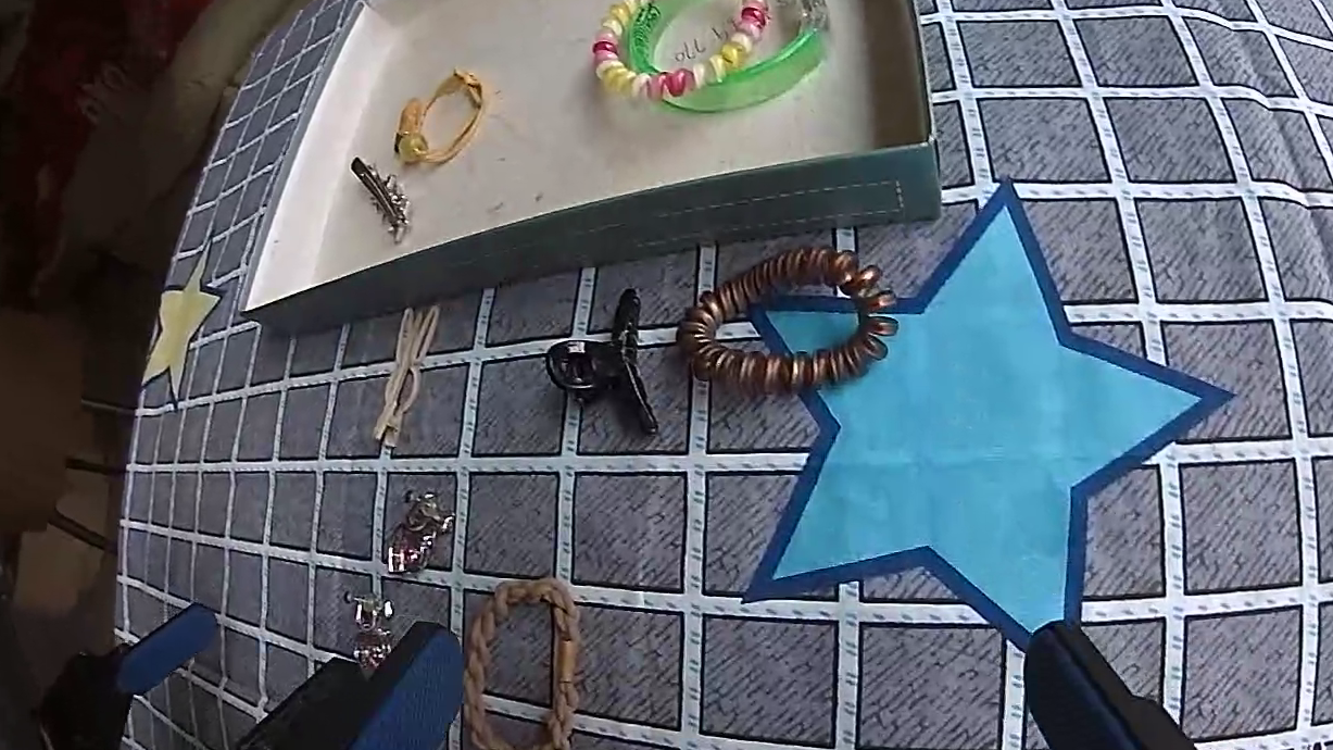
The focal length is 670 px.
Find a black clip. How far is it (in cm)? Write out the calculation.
Position in the image: (587, 371)
Edges: (547, 374), (636, 362)
Size in the image = sqrt((636 - 547)^2 + (374 - 362)^2) = 90 px
Actual size: about 2.6 cm
Depth = focal length * actual size / size in the image = 670 * 2.6 / 90 = 19.4 cm
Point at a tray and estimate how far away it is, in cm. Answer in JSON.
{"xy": [569, 175], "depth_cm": 22.6}
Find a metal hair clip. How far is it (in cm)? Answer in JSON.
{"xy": [424, 523], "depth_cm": 21.3}
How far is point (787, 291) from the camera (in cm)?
19.3
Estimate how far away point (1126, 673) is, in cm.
14.1
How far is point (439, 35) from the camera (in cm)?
28.8
